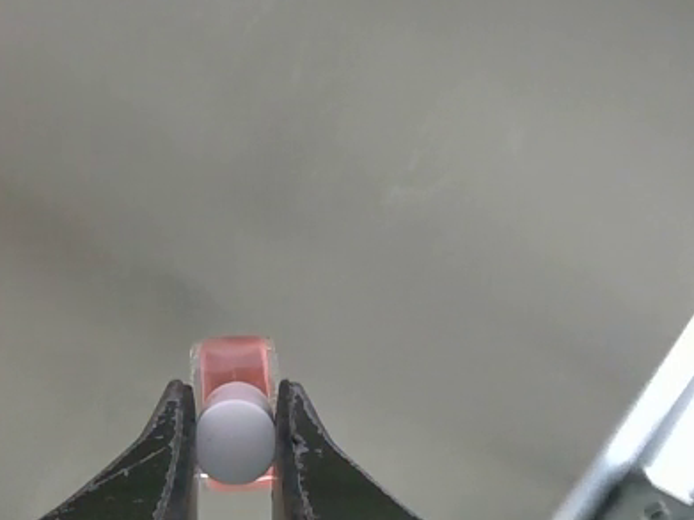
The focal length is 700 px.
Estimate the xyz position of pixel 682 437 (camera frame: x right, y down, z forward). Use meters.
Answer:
(0.127, 0.068, 0.276)

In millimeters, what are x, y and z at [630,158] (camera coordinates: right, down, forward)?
(98, -35, 258)

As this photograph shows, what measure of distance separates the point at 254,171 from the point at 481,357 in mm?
107

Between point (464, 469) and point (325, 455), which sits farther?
point (464, 469)

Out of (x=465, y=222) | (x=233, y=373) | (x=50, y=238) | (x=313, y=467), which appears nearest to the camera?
(x=313, y=467)

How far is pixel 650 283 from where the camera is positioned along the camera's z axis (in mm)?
266

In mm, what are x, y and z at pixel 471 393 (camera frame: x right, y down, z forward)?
(45, 49, 262)

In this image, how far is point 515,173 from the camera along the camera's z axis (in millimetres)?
253

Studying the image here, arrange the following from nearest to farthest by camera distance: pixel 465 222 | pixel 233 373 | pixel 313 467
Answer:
pixel 313 467 < pixel 233 373 < pixel 465 222

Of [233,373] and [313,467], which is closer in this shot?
[313,467]

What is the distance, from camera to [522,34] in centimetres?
24.6

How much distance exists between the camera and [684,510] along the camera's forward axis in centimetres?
27.4

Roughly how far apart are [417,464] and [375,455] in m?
0.02

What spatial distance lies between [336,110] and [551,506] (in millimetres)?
171

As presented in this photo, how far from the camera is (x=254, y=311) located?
9.71 inches

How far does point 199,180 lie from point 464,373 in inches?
4.67

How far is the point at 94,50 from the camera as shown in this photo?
0.23 metres

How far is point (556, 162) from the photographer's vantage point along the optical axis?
25.4cm

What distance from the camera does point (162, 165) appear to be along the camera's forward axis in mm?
235

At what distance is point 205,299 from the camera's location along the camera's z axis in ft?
0.80

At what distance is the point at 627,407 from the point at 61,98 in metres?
0.23

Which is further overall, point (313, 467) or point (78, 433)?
point (78, 433)

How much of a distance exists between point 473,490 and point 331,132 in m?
0.14
